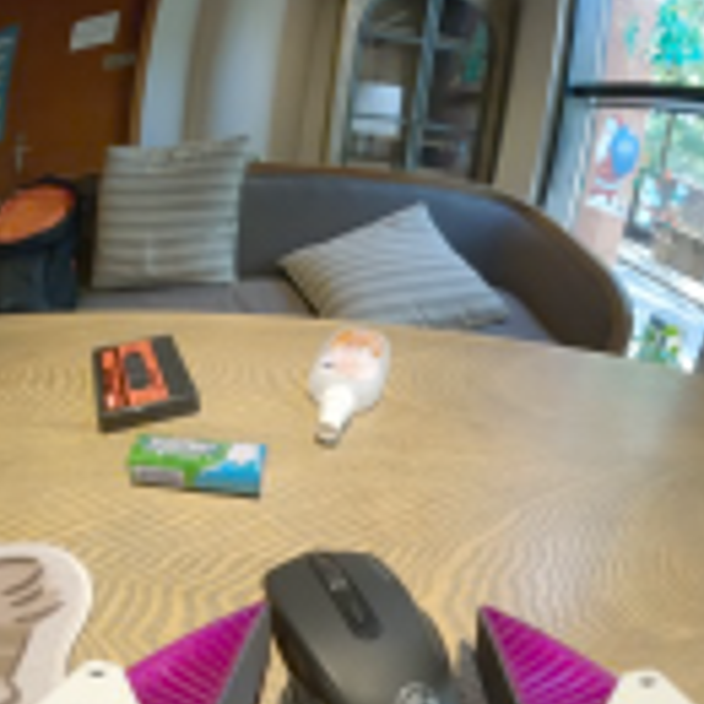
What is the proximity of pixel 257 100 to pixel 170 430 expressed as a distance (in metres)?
2.395

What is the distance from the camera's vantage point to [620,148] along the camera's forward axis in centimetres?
146.1

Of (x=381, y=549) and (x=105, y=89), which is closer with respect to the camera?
(x=381, y=549)

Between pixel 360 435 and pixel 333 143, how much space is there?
2.057m

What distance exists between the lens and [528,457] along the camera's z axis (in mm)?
335

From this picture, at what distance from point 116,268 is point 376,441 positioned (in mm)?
1130

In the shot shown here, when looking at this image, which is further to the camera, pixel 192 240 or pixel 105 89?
pixel 105 89

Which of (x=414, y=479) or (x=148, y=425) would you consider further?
(x=148, y=425)

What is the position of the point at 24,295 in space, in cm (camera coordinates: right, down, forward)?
(-83.7, -19.1, 99.7)

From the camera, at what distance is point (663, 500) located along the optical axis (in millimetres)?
300

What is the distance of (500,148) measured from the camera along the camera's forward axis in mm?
2131

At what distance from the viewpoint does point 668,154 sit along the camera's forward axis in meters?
1.189

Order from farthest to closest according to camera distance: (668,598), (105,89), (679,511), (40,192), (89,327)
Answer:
(105,89) > (40,192) > (89,327) > (679,511) > (668,598)

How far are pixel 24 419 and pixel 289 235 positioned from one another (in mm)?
1078

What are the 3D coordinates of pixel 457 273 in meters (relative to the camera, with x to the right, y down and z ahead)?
(0.269, -0.210, 1.202)

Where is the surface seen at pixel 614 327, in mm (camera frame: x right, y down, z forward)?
(628, -84, 1024)

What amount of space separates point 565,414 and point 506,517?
0.171 metres

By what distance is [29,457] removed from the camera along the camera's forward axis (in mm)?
271

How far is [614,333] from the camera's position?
1.020 metres

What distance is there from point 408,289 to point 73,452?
3.013 feet

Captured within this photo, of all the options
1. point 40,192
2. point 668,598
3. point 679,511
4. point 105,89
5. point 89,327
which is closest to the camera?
point 668,598

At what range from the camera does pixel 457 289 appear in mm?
1157

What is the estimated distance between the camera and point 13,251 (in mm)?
956
